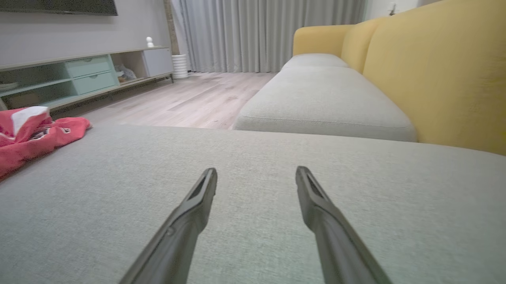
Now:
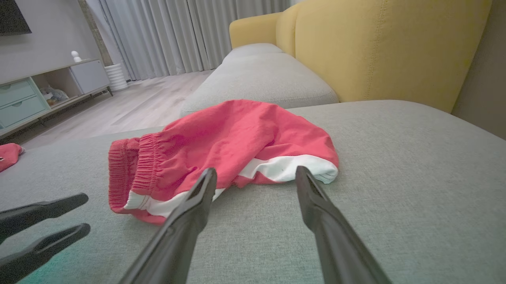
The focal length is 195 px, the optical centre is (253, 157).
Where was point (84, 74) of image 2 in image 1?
[153, 59]
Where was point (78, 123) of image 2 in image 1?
[139, 103]
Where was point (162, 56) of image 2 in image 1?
[224, 53]
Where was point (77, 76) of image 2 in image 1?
[147, 60]
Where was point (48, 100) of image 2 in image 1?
[119, 77]
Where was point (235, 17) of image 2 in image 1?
[302, 24]
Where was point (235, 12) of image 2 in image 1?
[302, 19]
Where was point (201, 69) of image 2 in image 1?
[257, 71]
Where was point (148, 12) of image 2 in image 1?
[220, 10]
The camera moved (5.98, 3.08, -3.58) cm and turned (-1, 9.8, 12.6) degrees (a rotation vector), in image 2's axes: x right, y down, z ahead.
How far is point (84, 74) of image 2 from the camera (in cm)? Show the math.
Match in image 1: (153, 59)
Lens distortion: too large to triangulate
Estimated depth ≈ 222.5 cm
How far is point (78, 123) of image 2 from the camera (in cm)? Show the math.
Match in image 1: (139, 103)
Lens distortion: small
With the camera's turn undone = (139, 103) rotated by (1, -9.8, -12.6) degrees = (77, 126)
Parallax in y = 126 - 123 = 3 px, too small to triangulate
Estimated depth ≈ 184.9 cm
